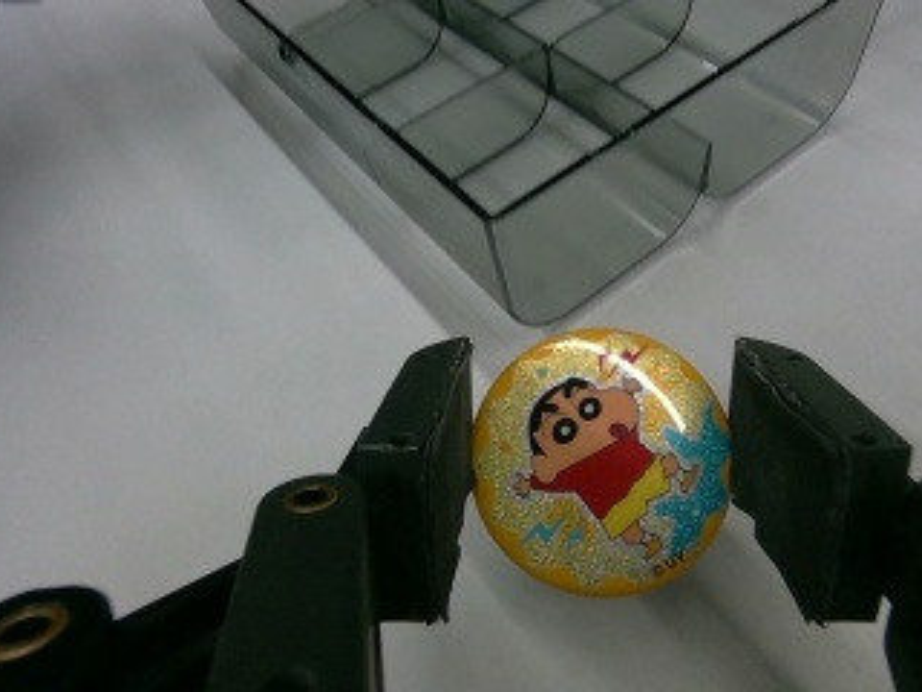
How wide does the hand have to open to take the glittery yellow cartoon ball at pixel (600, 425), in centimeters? 3.6 cm
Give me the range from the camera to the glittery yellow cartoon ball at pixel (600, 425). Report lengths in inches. 3.5 in
